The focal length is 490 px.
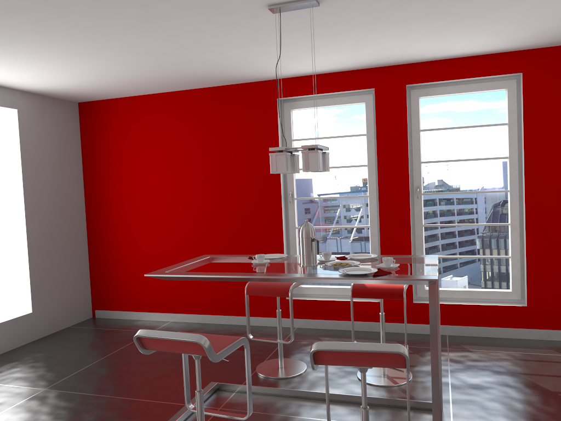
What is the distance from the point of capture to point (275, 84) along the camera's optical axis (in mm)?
5033

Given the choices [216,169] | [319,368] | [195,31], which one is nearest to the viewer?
[195,31]

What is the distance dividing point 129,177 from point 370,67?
9.76ft

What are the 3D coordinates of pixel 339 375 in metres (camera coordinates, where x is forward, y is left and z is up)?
(3.80, -0.46, -1.29)

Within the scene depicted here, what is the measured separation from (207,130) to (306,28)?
2.14 meters

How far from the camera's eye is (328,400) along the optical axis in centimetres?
240

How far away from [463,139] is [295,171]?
7.52ft

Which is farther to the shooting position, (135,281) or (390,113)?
(135,281)

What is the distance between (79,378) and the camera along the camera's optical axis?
3.98 meters

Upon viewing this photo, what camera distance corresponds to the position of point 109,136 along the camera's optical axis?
5700mm

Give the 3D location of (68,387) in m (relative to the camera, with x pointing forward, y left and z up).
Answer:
(3.80, 1.66, -1.39)

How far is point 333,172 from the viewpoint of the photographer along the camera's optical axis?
5029 millimetres

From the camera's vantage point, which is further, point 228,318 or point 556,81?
point 228,318

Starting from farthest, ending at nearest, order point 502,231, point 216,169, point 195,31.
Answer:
1. point 216,169
2. point 502,231
3. point 195,31

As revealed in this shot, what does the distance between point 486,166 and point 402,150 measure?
788mm

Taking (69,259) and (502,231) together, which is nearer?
(502,231)

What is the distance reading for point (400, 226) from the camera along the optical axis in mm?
4735

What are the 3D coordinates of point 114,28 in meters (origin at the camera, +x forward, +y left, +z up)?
(3.26, 1.11, 1.22)

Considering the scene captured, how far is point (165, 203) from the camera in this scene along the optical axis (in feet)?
18.1

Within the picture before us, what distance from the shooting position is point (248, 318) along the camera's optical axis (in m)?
3.90

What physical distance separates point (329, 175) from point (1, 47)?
3066mm

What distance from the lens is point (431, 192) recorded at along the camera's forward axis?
4.74m

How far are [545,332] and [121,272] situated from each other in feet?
14.8
